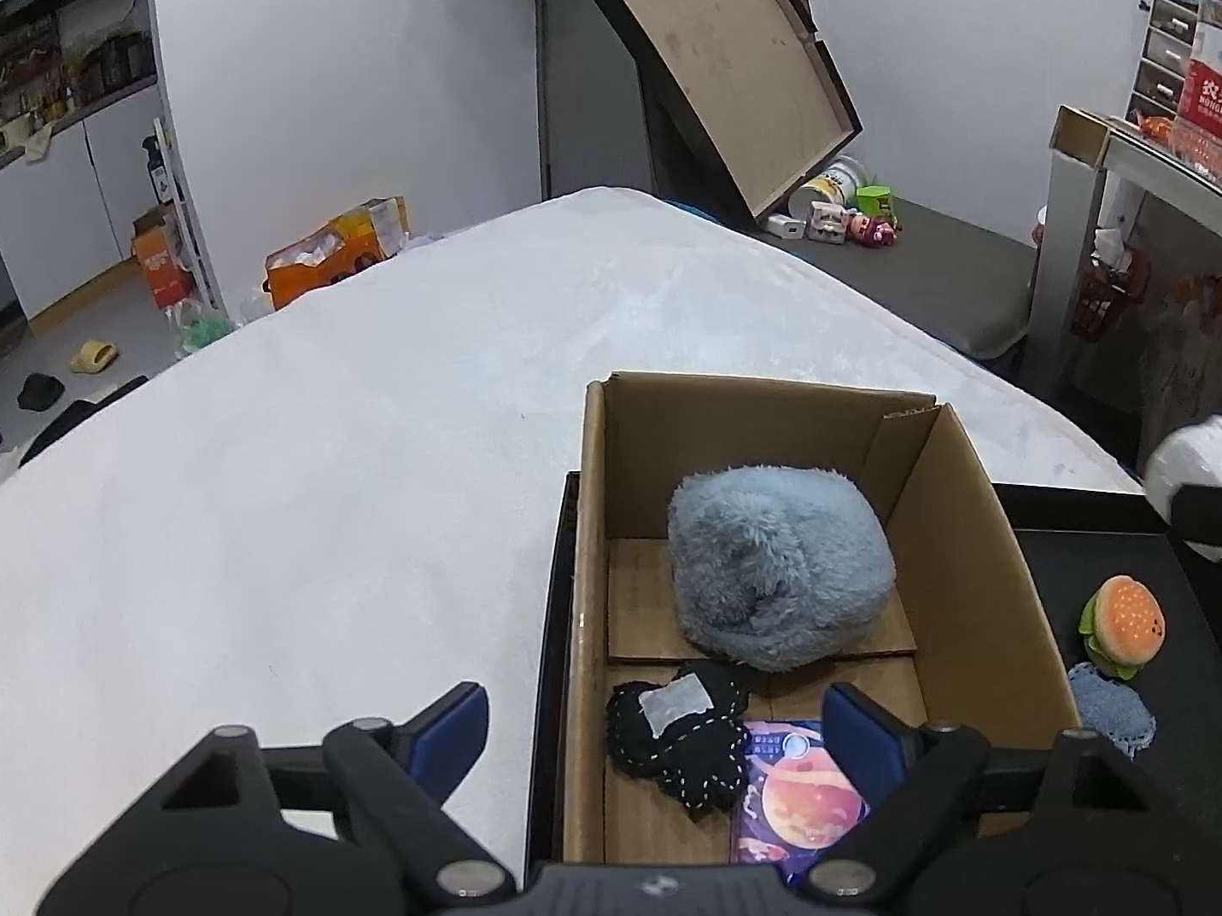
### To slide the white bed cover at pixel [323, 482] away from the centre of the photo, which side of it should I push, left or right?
right

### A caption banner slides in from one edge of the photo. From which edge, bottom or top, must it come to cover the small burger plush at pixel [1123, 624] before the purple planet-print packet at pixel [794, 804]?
top

